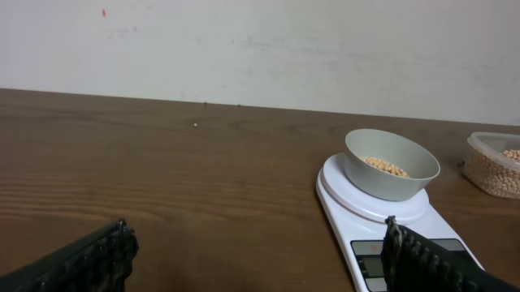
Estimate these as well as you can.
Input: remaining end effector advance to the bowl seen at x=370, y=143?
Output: Estimated 286 millimeters.
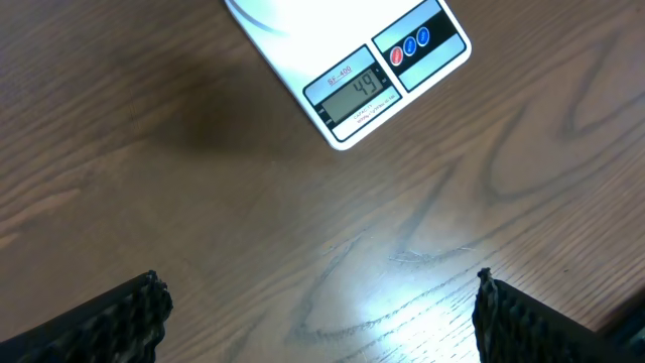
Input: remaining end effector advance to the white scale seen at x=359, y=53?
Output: Estimated 220 millimeters.
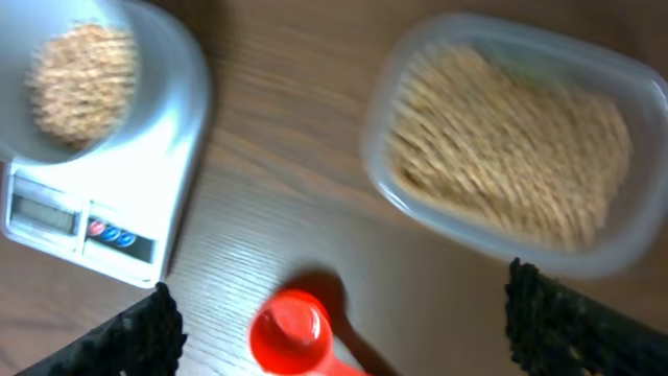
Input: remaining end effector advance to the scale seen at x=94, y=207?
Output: Estimated 173 millimeters.
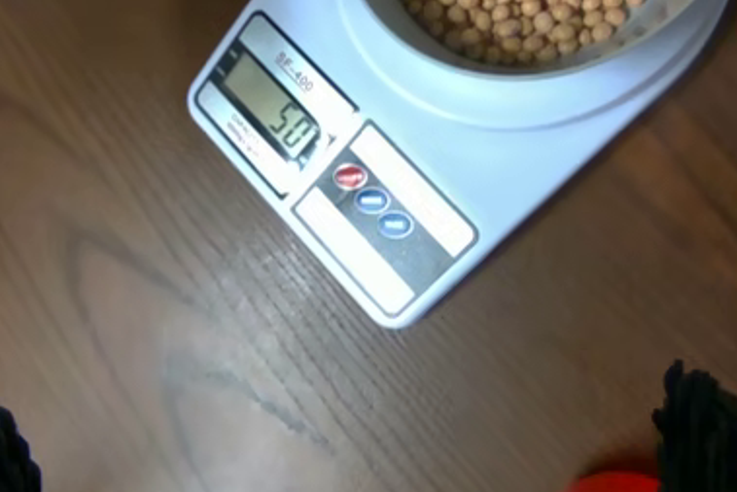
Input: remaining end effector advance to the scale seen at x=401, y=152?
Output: Estimated 181 millimeters.
